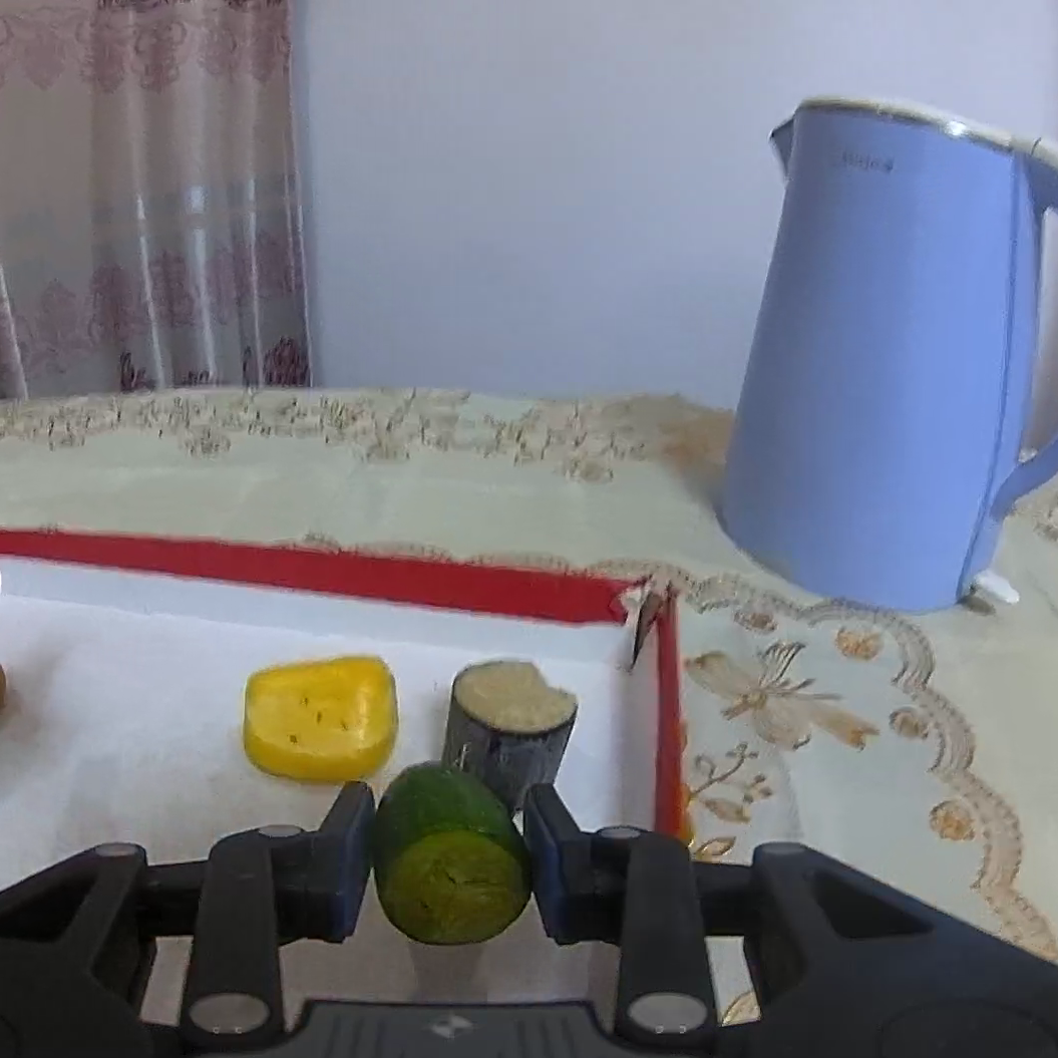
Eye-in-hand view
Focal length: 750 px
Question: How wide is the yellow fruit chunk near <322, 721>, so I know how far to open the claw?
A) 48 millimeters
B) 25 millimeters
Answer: A)

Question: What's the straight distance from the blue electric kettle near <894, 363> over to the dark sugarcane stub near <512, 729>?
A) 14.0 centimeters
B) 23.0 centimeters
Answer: B)

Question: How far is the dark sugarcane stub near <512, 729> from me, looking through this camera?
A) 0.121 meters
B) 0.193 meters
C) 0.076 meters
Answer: B)

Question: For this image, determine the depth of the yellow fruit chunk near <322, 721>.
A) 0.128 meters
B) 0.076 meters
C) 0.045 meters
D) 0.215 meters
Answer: D)

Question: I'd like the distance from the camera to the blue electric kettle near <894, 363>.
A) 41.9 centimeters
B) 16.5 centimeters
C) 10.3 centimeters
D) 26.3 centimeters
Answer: D)

